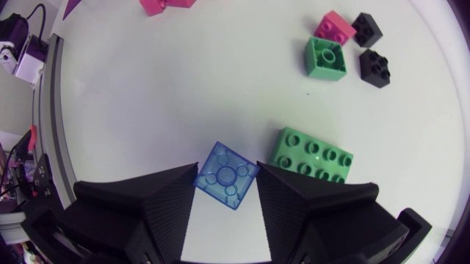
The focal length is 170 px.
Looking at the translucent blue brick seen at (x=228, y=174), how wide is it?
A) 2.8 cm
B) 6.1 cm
A) 2.8 cm
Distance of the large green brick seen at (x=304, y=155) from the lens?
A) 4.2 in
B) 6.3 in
A) 4.2 in
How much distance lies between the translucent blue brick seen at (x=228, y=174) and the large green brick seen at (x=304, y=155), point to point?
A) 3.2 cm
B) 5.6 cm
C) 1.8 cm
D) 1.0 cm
B) 5.6 cm
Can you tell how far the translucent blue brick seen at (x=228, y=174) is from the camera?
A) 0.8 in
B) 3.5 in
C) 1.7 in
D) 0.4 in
B) 3.5 in
